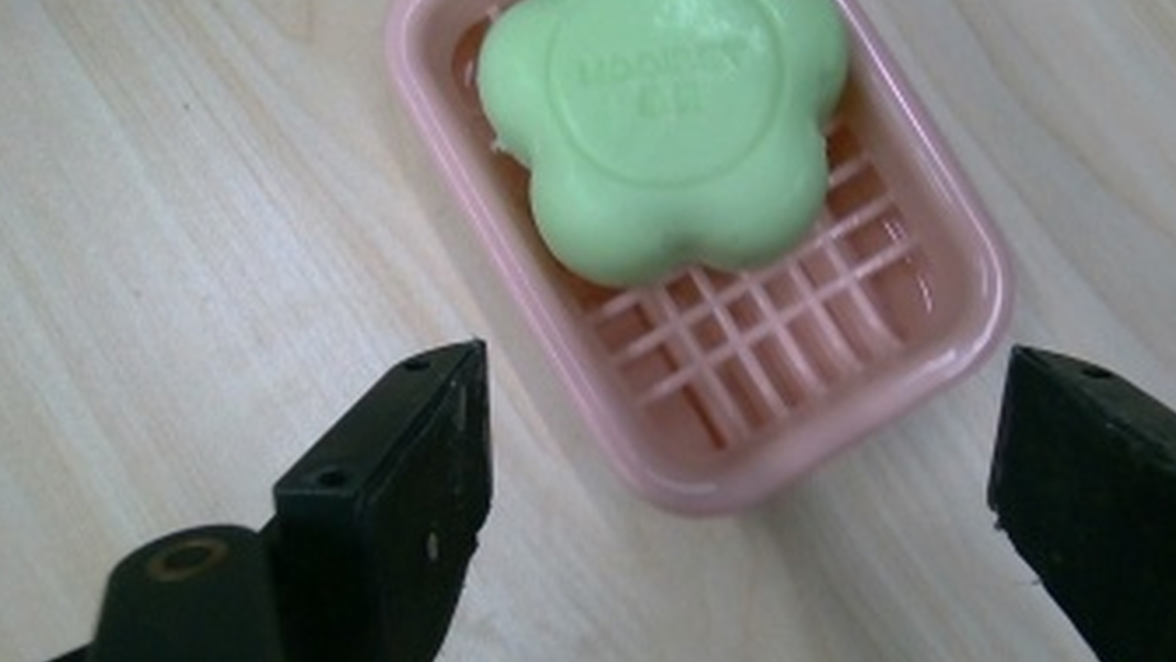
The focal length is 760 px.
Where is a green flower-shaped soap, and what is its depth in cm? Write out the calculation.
Position in the image: (659, 71)
Edge pixels: (484, 98), (834, 98)
Apparent span = 834 − 484 = 350 px
Actual span ≈ 5.9 cm
Distance from the camera = focal length × actual span ÷ apparent span = 760 × 5.9 ÷ 350 = 12.8 cm
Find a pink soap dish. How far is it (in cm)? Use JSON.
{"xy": [733, 373], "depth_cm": 15.7}
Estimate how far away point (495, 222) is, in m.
0.14
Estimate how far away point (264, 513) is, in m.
0.17
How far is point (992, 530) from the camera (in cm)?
16.7
